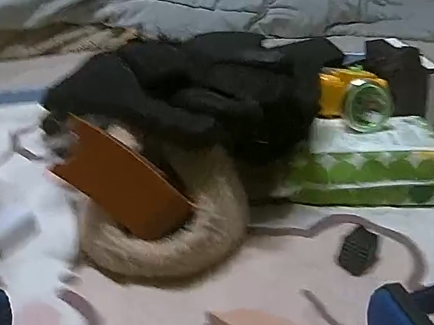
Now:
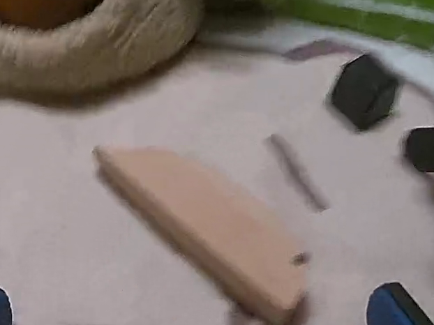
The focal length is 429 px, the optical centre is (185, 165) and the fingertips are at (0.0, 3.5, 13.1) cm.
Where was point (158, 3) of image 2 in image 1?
[228, 218]
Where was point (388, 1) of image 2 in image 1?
[369, 181]
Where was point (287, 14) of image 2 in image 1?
[303, 202]
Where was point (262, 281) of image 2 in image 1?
out of view
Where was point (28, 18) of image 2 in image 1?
[146, 233]
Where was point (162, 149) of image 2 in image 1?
[247, 308]
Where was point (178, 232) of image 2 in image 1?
out of view
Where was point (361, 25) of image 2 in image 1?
[352, 201]
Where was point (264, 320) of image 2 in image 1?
out of view
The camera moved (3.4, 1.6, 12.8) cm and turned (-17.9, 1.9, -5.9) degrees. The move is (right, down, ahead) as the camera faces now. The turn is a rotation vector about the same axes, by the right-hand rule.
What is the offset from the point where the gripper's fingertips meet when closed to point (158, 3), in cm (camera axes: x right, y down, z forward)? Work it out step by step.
Match in image 1: (228, 218)
Lens distortion: too large to triangulate
Depth by eye ≈ 18.3 cm
Right of the camera ≈ -1.2 cm
Down from the camera ≈ -7.3 cm
Offset = (right, down, depth) - fingertips = (-1.2, -7.3, 18.3) - (0.0, 3.5, 13.1) = (-1.2, -10.8, 5.2) cm
Between the fingers? no
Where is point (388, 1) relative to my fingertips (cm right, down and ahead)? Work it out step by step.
Match in image 1: (369, 181)
Lens distortion: too large to triangulate
Depth by eye ≈ 21.8 cm
Right of the camera ≈ 11.9 cm
Down from the camera ≈ -9.6 cm
Offset = (right, down, depth) - fingertips = (11.9, -9.6, 21.8) - (0.0, 3.5, 13.1) = (11.9, -13.1, 8.7) cm
Between the fingers? no
